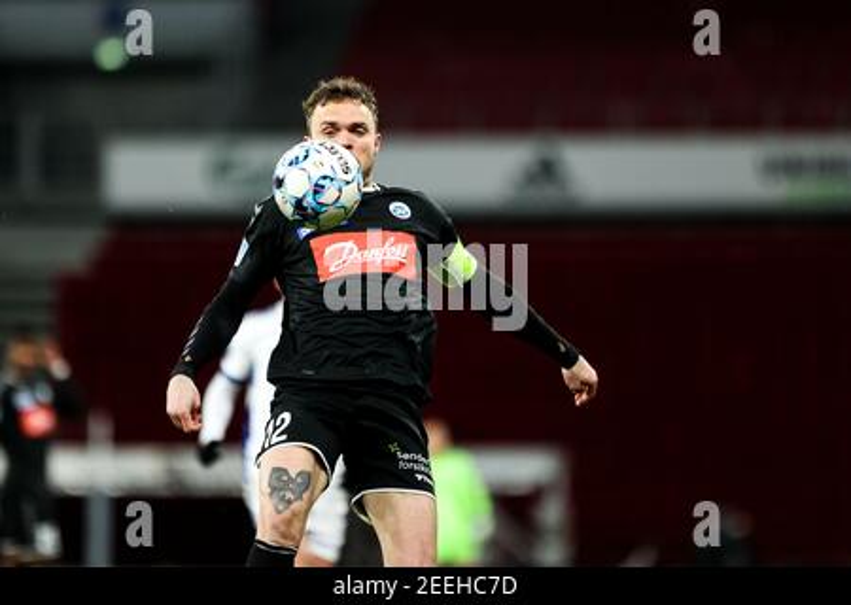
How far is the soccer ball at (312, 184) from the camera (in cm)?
1093.0
